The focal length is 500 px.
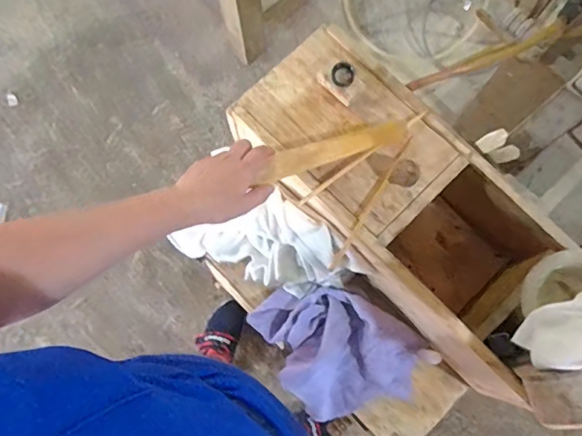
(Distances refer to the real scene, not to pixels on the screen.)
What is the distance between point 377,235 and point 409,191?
70mm

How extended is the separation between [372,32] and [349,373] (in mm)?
1085

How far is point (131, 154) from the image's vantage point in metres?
1.442

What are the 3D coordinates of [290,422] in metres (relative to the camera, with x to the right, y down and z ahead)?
(-0.001, 0.199, 0.488)

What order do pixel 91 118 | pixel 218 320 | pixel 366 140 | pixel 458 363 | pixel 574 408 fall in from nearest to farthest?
pixel 574 408 < pixel 366 140 < pixel 458 363 < pixel 218 320 < pixel 91 118

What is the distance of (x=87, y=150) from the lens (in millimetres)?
1437

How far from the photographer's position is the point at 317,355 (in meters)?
0.711

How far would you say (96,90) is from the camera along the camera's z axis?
1464 mm

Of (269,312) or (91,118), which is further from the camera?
(91,118)

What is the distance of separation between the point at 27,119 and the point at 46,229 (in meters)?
1.187

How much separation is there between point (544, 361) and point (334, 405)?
327 mm

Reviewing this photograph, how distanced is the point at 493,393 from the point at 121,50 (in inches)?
53.84

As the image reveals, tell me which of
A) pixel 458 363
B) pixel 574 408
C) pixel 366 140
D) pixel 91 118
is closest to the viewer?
pixel 574 408

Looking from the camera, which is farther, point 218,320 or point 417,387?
point 218,320

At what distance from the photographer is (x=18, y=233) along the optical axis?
0.409 m

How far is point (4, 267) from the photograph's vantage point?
0.393 m

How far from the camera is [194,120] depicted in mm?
1483

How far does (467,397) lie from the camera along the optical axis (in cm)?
131.7

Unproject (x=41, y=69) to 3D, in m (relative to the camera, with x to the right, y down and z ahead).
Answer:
(-0.725, -0.433, 1.462)

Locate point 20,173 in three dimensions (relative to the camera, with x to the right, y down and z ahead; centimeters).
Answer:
(-75.5, -12.5, 140.5)

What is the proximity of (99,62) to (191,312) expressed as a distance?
0.800 m

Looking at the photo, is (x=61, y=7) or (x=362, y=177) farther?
(x=61, y=7)

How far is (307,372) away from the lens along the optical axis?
711mm
